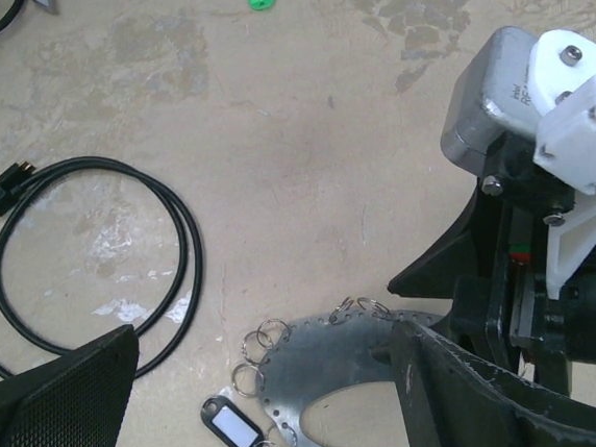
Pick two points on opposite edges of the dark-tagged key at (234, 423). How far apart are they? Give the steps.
Physical size ≈ 2.2 cm
Edge pixels: (220, 439), (244, 414)
Apparent size = √((244 − 220)² + (439 − 414)²) = 35 px
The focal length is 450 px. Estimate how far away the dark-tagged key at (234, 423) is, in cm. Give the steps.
Depth = focal length × physical size / apparent size = 450 × 2.2 / 35 = 28.3 cm
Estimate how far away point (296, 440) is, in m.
0.300
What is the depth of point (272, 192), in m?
0.334
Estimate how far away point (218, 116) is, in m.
0.345
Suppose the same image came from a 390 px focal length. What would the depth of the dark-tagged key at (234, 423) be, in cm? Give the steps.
Depth = focal length × physical size / apparent size = 390 × 2.2 / 35 = 24.5 cm
